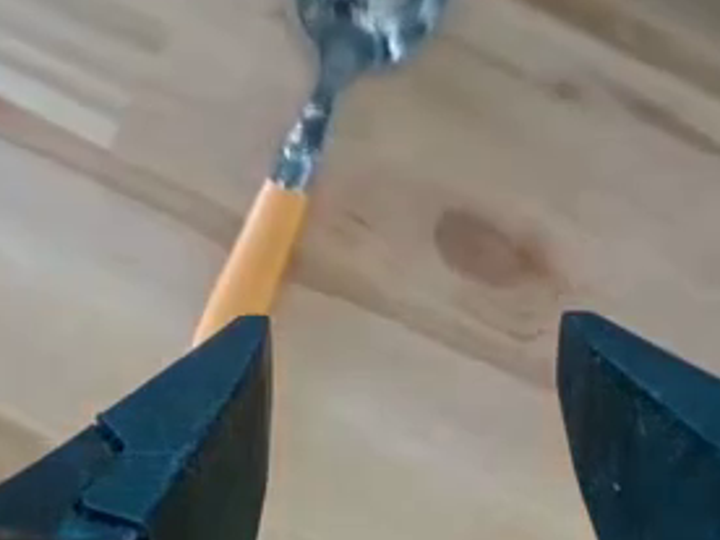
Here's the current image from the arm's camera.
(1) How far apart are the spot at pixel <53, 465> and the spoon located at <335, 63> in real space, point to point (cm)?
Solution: About 17.9 centimeters
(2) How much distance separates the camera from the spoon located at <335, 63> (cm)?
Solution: About 23.0 centimeters
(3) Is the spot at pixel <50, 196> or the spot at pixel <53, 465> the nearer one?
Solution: The spot at pixel <53, 465>
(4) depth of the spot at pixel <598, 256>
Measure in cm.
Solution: About 24.3 centimeters
